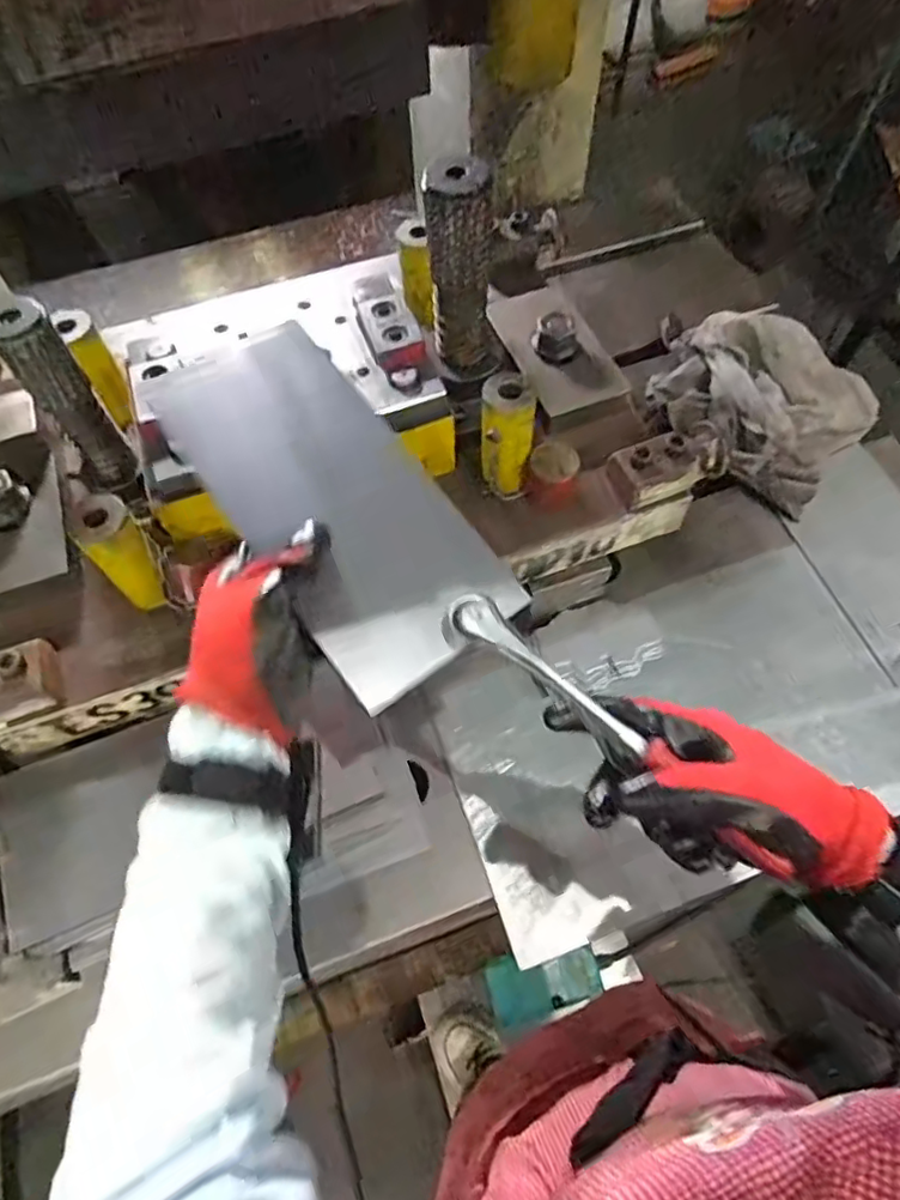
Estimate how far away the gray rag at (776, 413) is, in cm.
72.7
